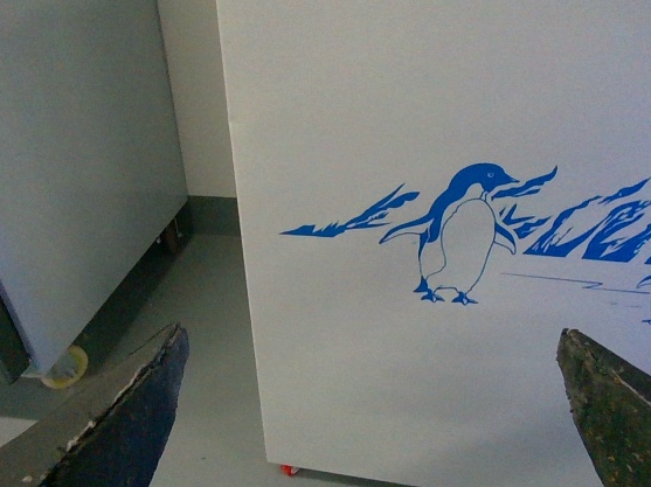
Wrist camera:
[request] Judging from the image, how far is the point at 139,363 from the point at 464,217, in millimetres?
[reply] 308
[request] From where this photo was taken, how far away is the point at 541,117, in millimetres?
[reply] 310
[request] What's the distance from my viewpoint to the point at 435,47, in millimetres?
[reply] 301
